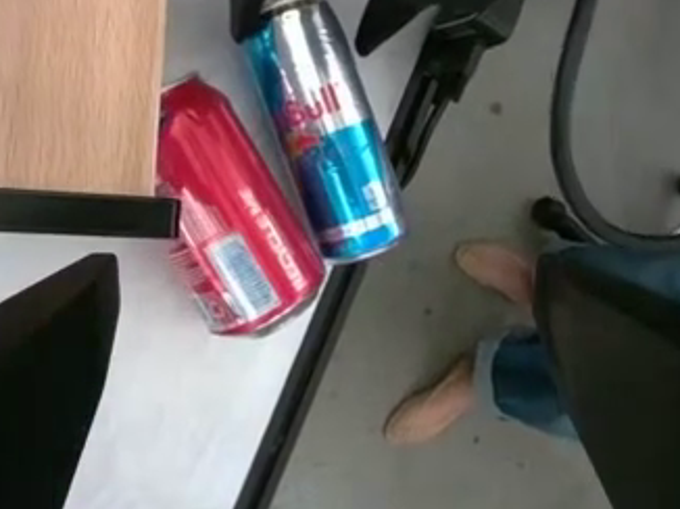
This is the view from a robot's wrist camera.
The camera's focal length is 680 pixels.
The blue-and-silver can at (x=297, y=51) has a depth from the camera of 33.2 cm.
